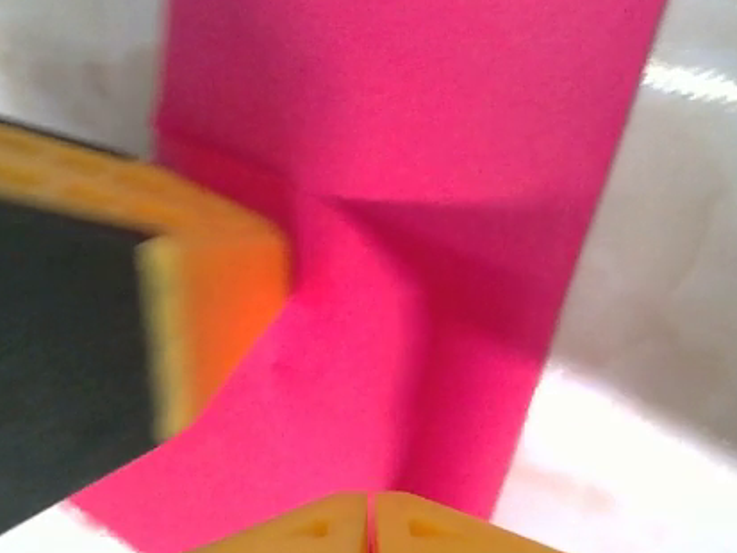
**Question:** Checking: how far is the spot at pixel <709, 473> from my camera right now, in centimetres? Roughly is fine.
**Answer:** about 10 centimetres

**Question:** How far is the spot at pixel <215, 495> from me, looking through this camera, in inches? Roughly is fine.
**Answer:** about 7 inches

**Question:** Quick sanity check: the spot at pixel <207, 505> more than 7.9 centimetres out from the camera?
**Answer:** yes

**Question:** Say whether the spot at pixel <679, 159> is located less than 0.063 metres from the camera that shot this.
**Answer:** no

